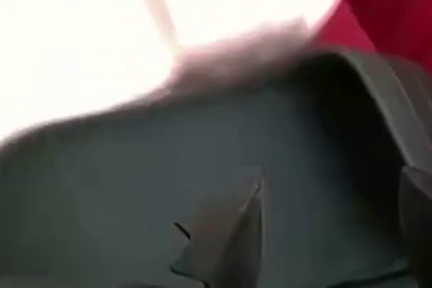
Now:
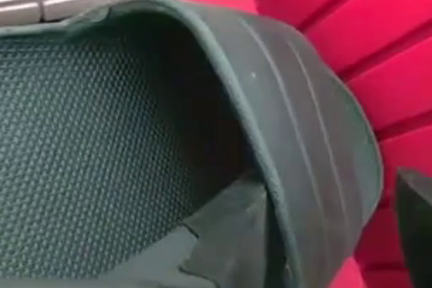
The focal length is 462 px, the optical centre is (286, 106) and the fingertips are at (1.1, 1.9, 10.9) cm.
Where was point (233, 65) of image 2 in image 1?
[378, 90]
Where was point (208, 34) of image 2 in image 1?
[362, 71]
